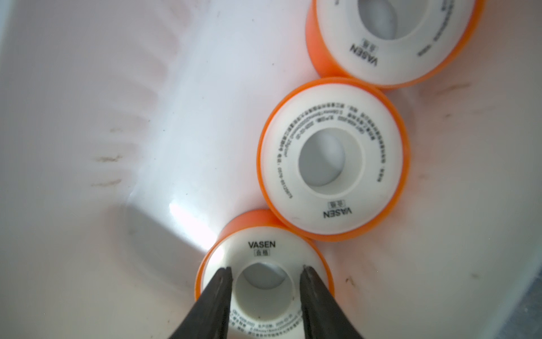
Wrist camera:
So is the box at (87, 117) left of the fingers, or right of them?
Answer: left
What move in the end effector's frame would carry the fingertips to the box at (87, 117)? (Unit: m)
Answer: 0.084 metres to the left; 0.068 metres up; 0.026 metres forward
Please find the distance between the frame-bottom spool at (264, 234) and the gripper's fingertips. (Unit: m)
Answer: about 0.020 metres
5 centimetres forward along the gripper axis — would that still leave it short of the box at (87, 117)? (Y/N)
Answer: N
